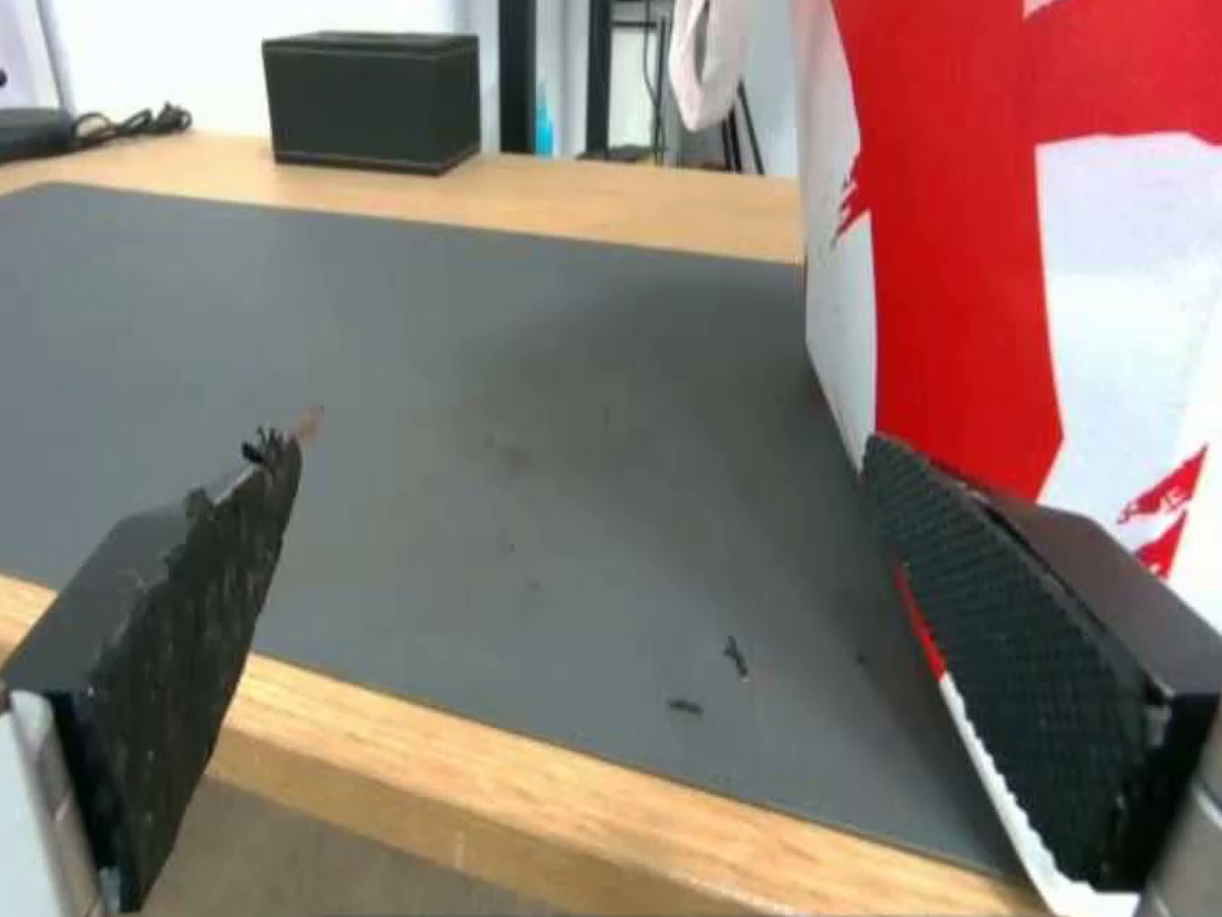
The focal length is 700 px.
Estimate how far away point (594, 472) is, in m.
0.321
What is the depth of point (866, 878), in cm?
18.6
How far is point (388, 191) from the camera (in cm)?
67.9
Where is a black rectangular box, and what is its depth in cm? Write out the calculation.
Position in the image: (356, 100)
Opposite edges: (268, 100), (479, 105)
Apparent size = sqrt((479 - 268)**2 + (105 - 100)**2) = 211 px
Real size ~ 22.5 cm
Distance = focal length * real size / apparent size = 700 * 22.5 / 211 = 74.6 cm
